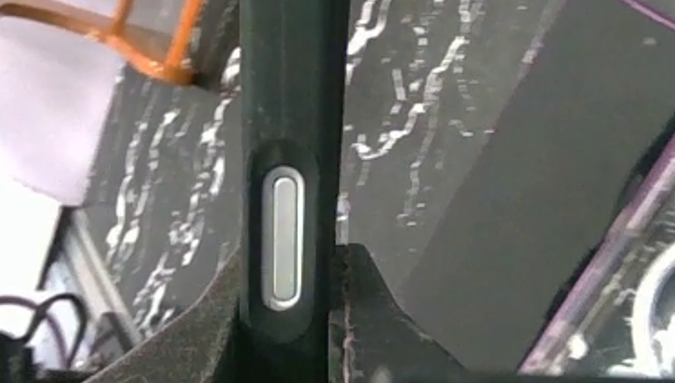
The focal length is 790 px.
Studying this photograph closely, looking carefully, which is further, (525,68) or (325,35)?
(525,68)

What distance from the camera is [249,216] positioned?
0.100 m

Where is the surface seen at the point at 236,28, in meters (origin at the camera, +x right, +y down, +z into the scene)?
(-0.068, -0.110, 0.529)

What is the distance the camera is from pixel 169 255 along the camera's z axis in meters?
0.556

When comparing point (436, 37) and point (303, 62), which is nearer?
point (303, 62)

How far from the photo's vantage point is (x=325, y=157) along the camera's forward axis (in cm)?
9.9

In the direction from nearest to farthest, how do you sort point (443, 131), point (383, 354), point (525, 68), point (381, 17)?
point (383, 354)
point (525, 68)
point (443, 131)
point (381, 17)

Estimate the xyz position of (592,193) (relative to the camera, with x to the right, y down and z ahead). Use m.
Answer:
(0.082, 0.000, 0.251)

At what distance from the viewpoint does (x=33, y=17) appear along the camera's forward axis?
58.7 centimetres

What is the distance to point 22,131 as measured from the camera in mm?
735

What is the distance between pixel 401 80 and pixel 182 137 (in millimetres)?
258

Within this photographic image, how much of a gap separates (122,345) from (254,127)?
20.92 inches

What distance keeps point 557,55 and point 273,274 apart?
0.648ft

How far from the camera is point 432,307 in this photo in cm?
31.0

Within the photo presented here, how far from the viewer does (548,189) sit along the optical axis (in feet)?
0.872

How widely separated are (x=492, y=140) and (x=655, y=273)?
8.3 centimetres

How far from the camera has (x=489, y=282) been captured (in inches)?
11.23

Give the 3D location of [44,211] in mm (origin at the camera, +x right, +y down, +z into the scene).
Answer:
(-288, 19, 775)

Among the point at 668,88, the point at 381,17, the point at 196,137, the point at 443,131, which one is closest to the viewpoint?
the point at 668,88

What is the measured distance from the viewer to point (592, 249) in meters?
0.249

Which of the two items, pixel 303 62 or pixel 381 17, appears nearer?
pixel 303 62

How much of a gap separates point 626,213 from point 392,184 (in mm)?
128
